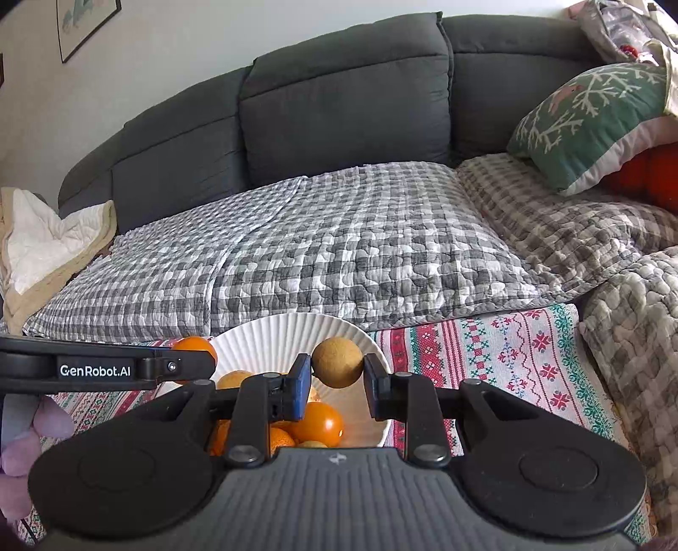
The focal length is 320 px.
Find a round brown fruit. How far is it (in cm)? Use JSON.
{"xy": [337, 362], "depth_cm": 13.4}
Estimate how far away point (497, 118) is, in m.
0.591
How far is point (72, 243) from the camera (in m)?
0.906
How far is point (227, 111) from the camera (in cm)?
81.2
